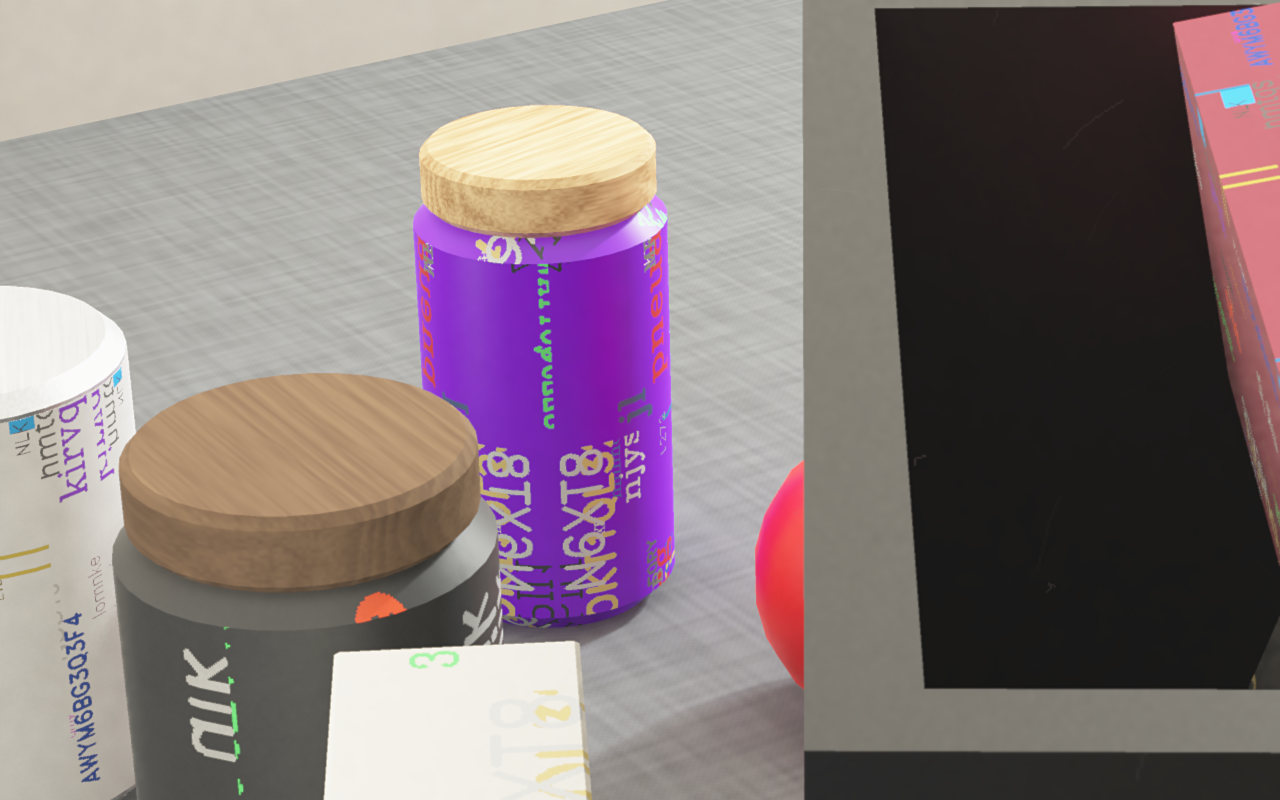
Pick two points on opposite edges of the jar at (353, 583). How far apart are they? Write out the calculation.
Physical size ≈ 7.0 cm
Endpoints: (116, 601), (499, 572)
Size in pixels = √((499 - 116)² + (601 - 572)²) = 384 px
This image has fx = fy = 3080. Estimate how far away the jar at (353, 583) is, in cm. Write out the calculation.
Distance from the camera = focal length × physical size / size in pixels = 3080 × 7.0 / 384 = 56.1 cm
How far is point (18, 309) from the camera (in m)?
0.705
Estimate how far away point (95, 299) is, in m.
1.000
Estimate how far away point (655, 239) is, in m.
0.759
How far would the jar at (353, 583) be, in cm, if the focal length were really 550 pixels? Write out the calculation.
Distance from the camera = focal length × physical size / size in pixels = 550 × 7.0 / 384 = 10.0 cm
